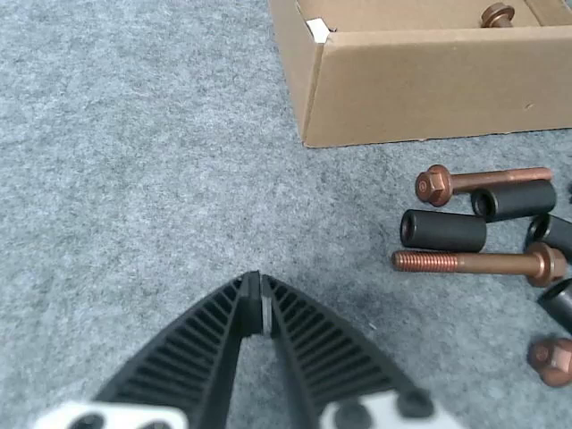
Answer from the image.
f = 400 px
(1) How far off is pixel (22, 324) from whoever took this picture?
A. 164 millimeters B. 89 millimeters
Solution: A
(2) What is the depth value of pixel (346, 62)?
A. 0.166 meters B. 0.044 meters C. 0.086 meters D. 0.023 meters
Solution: A
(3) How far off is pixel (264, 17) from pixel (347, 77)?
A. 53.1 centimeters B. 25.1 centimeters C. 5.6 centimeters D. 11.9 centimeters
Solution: D
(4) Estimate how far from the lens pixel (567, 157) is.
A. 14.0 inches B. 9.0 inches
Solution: B
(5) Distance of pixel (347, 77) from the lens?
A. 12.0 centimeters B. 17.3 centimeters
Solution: B
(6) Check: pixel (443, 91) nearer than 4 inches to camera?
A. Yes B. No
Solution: B
